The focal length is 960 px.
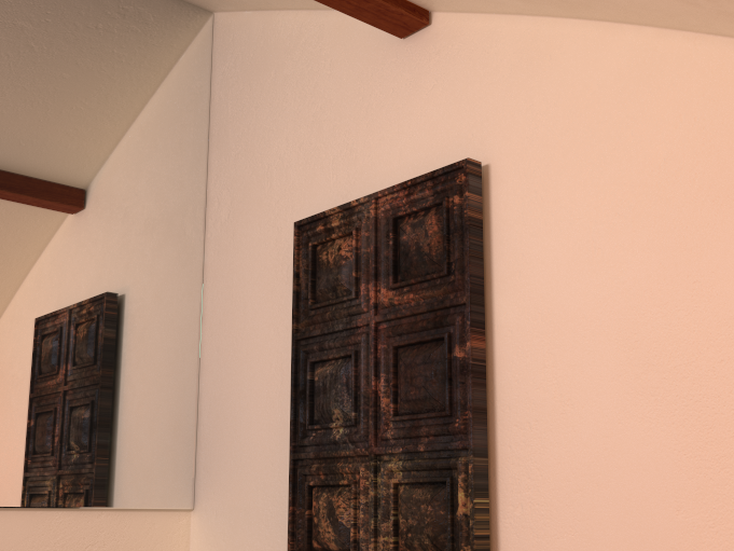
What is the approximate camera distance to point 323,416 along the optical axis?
2.38 m

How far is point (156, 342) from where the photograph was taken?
2.89 meters

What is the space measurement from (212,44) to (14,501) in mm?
1665

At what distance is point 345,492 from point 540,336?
0.63m

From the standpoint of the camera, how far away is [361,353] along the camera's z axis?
90.7 inches

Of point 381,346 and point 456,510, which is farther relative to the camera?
point 381,346

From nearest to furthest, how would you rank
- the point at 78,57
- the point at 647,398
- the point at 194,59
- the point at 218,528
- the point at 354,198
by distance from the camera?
the point at 647,398 → the point at 354,198 → the point at 218,528 → the point at 78,57 → the point at 194,59

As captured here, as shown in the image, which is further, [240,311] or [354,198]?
[240,311]

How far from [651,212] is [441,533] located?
31.0 inches

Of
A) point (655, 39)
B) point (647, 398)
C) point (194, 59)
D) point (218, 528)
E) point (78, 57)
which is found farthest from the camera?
point (194, 59)

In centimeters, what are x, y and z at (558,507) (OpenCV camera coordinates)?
(38, 46, 187)

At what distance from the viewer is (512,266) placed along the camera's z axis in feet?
6.83

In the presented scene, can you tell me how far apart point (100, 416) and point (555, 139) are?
1.51m

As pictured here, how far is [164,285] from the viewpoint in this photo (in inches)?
116

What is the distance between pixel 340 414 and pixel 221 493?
0.64 meters

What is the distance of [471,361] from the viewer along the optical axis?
2029mm

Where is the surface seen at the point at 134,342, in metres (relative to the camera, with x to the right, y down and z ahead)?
(-0.70, 0.20, 2.85)

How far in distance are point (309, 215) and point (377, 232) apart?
38 cm

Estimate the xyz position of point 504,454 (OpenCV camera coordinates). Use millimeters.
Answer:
(291, 377, 1993)

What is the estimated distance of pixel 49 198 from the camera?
2774 mm

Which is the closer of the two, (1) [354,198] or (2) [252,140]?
(1) [354,198]

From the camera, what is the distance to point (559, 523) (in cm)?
186

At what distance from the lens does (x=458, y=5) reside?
233 centimetres
